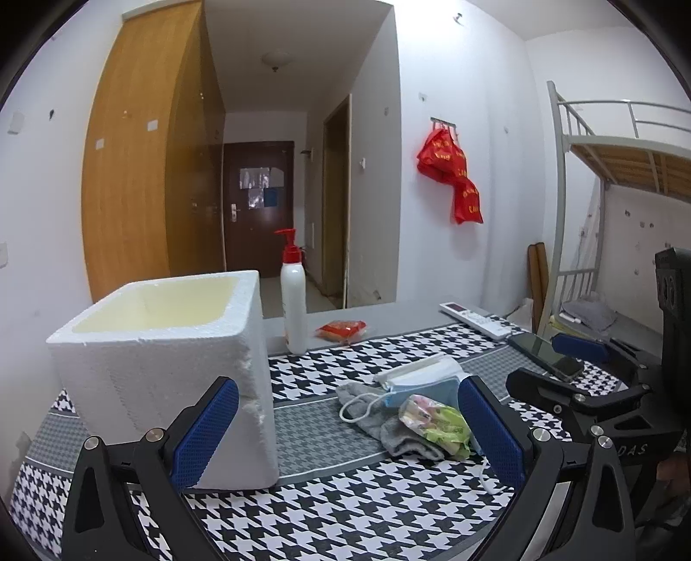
Query: If you stretched a string from pixel 489,300 straight to pixel 473,219, how long would it be?
Result: My estimate is 0.72 meters.
Query: If you stretched a string from pixel 458,94 straight to pixel 324,125, how long would it be?
Result: My estimate is 1.65 meters.
Query: If you stretched a string from pixel 480,181 straight to pixel 259,206, how long would it be?
Result: My estimate is 2.98 meters.
Query: Would pixel 259,206 be farther from the viewpoint than pixel 489,300? Write 1 for yes and 0 for no.
Result: 1
Query: In terms of depth, which comes first from the camera: pixel 324,125 or pixel 473,219?
Result: Pixel 473,219 sits closer.
